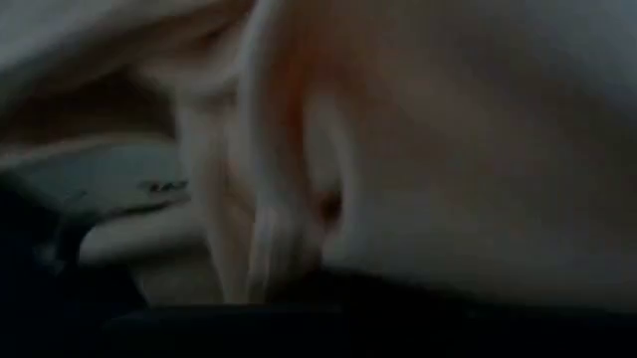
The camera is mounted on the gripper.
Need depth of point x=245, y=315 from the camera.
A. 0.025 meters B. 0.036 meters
B
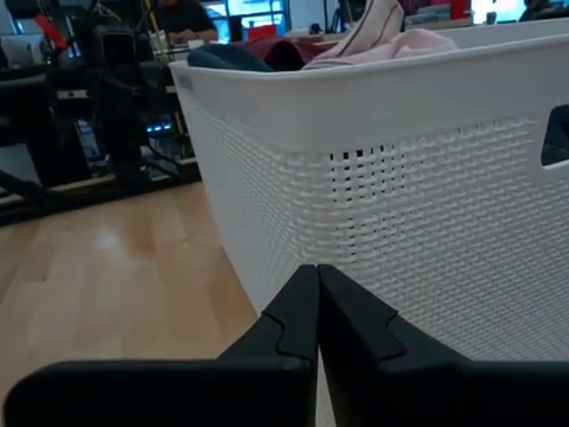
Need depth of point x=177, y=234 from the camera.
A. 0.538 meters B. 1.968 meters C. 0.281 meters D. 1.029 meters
A
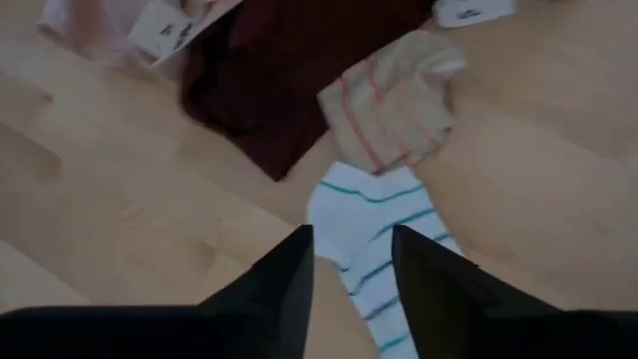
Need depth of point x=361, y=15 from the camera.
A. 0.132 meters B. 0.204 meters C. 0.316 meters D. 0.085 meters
B
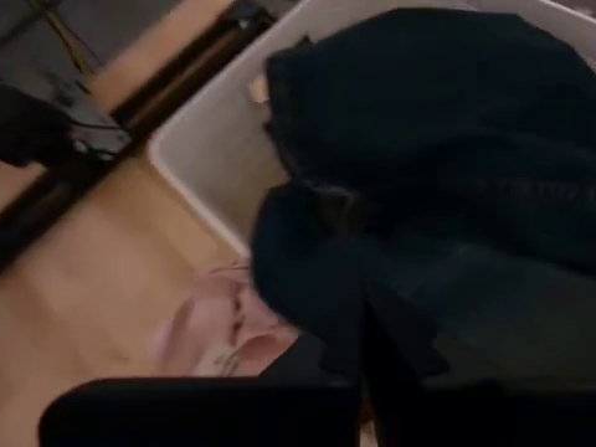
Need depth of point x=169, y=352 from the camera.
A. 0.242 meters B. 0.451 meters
B
